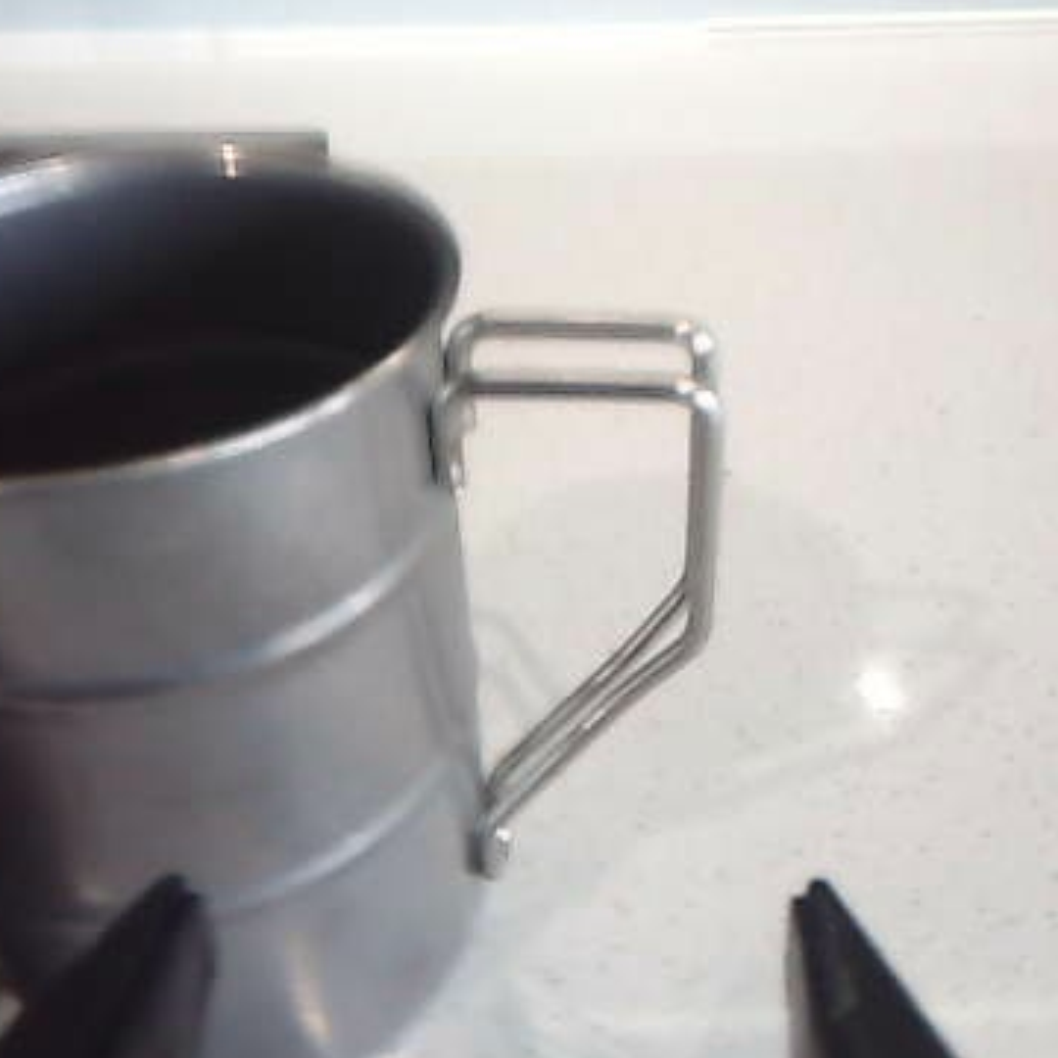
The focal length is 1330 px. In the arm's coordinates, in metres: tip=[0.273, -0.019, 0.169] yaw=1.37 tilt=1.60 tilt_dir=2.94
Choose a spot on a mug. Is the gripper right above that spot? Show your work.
Mug: at (116, 415)
Spot straight below the gripper: below the image
Offset right in the image ≈ -0.067 m
Offset up in the image ≈ 0.101 m
Image right, in the arm's axes = (cos(yaw), sin(yaw)) = (cos(1.37), sin(1.37)) = (0.199, 0.980)
Image up, in the arm's axes = (-sin(yaw), cos(yaw)) = (-0.980, 0.199)
Move = offset right * image right + offset up * image up = -0.067 * (0.199, 0.980) + 0.101 * (-0.980, 0.199) = (-0.112, -0.046) m
Goal = tip + move = (0.273, -0.019) + (-0.112, -0.046) = (0.161, -0.065) m
Distance to move = sqrt((-0.112)^2 + (-0.046)^2) = 0.121 m
Lined up (within 0.02 m)? 0.121 >= 0.02, so no
